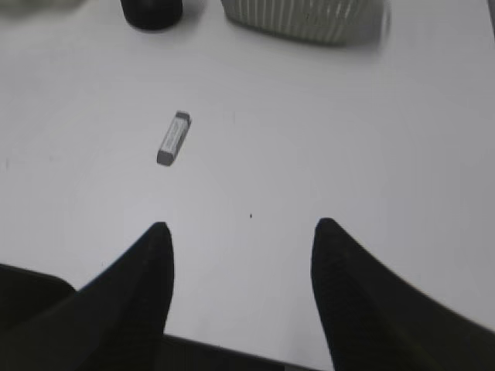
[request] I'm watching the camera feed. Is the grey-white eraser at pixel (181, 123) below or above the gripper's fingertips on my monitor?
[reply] above
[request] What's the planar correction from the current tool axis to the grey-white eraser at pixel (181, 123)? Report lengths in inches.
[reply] left 2.4 in / down 1.7 in
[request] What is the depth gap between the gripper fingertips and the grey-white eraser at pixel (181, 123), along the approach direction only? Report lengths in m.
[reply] ~0.281 m
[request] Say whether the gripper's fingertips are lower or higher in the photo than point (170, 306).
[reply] higher
